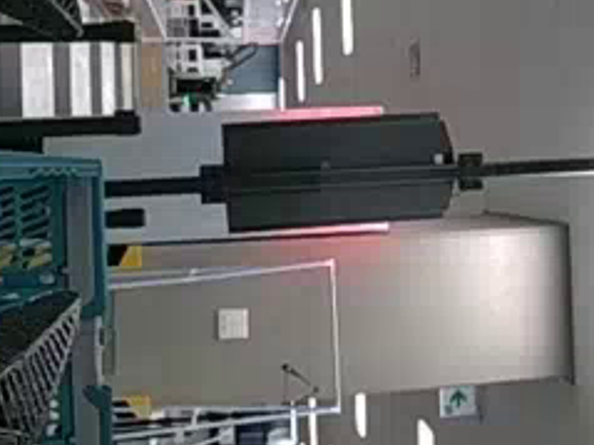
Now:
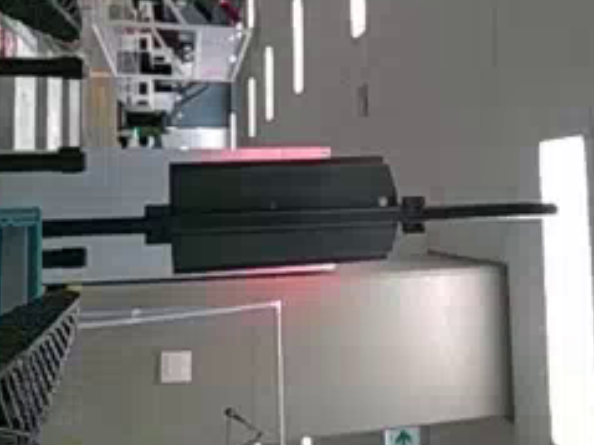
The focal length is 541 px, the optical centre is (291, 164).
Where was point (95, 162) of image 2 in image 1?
[150, 125]
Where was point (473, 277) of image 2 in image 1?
[533, 237]
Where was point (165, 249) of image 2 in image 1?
[220, 209]
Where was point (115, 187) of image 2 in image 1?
[170, 149]
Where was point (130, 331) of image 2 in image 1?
[188, 290]
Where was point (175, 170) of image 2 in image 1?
[227, 130]
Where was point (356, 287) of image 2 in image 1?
[411, 246]
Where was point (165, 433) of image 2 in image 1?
[224, 387]
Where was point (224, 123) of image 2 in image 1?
[273, 87]
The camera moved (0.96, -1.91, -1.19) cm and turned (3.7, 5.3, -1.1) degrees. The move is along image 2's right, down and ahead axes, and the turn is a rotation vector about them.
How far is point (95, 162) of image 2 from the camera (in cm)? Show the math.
Match in image 1: (150, 125)
Lens distortion: small
Without the rotation = (150, 125) rotated by (-3.7, -5.3, 1.1) degrees = (96, 156)
Disparity in y = 156 - 162 = -6 px, too small to triangulate
Depth ~ 235.0 cm
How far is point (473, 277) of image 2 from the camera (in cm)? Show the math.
Match in image 1: (533, 237)
Lens distortion: small
Without the rotation = (533, 237) rotated by (-3.7, -5.3, 1.1) degrees = (476, 274)
Disparity in x = 476 - 473 = 3 px, too small to triangulate
Depth ~ 254.7 cm
